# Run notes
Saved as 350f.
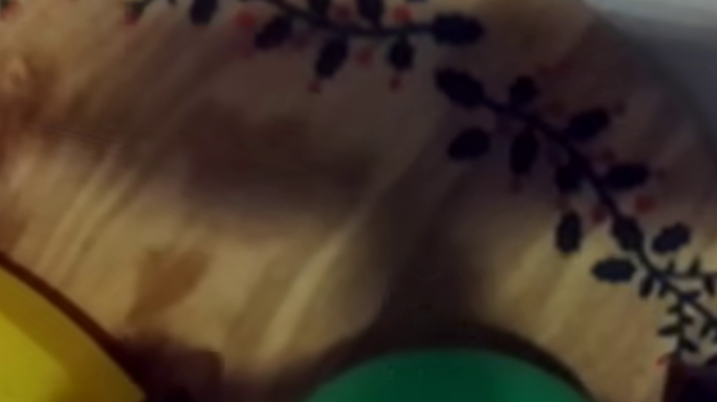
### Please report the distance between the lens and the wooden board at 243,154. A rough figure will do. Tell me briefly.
Roughly 15 centimeters from the viewpoint.

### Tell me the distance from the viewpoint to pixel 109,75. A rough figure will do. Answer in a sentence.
It's 15 centimeters away.

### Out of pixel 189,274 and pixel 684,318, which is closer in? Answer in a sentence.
The closer one is pixel 684,318.

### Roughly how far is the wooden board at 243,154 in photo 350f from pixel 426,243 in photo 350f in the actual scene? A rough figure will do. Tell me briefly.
~4 centimeters

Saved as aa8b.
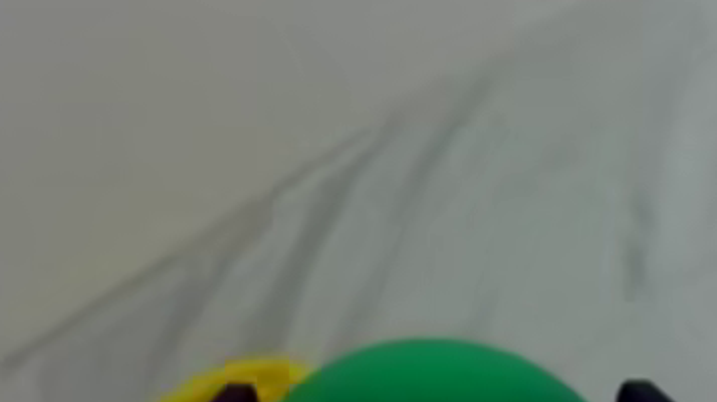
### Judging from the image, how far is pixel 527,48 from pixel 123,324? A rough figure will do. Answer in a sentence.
The distance is about 39 centimeters.

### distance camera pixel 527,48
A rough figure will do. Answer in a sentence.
It's 56 centimeters away.

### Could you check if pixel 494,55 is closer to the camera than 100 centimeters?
yes

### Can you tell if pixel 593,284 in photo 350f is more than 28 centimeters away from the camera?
no

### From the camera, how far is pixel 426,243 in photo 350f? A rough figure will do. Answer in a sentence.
It's about 15 centimeters away.

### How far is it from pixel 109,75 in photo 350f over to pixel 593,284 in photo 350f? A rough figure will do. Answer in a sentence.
That's roughly 10 centimeters.

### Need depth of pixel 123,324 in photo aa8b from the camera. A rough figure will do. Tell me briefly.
61 centimeters or so.

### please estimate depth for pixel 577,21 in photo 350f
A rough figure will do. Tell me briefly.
Estimated at 13 centimeters.

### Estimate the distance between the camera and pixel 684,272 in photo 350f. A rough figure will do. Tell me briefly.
Roughly 13 centimeters.

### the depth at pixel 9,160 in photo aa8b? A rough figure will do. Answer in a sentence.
It's 47 centimeters away.

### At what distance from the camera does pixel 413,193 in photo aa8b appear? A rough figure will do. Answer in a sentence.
Its depth is about 55 centimeters.

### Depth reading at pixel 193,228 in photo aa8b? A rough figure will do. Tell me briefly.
Roughly 61 centimeters.

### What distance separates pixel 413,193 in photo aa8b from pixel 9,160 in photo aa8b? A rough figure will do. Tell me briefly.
Roughly 28 centimeters in a straight line.

